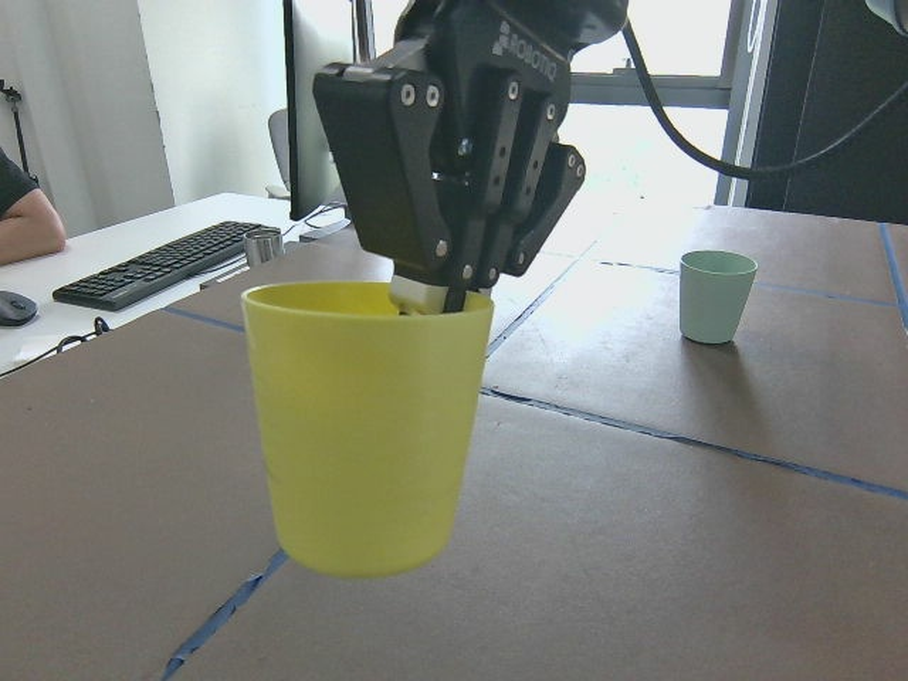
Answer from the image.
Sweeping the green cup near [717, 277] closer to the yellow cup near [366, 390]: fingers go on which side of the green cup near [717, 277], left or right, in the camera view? right
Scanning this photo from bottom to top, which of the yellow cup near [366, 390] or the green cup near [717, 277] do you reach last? the green cup
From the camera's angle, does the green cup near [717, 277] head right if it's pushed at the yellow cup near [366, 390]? no
